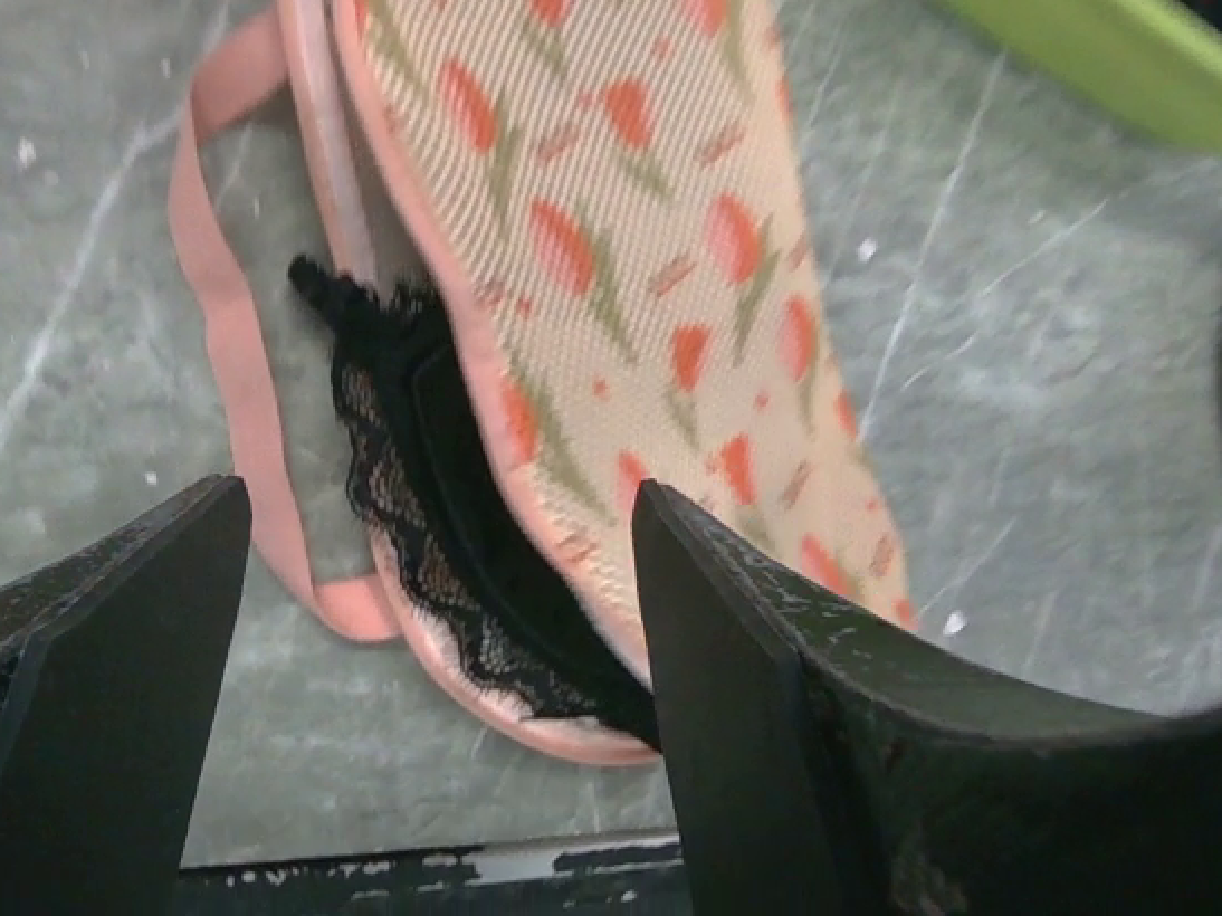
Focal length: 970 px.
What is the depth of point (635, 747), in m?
0.291
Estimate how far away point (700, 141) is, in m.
0.315
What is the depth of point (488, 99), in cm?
27.7
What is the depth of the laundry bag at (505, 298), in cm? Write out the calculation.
True span ≈ 20.2 cm
Opposite edges: (215, 368), (804, 227)
Span in pixels = √((804 − 215)² + (368 − 227)²) = 606 px
Depth = focal length × true span ÷ span in pixels = 970 × 20.2 ÷ 606 = 32.3 cm
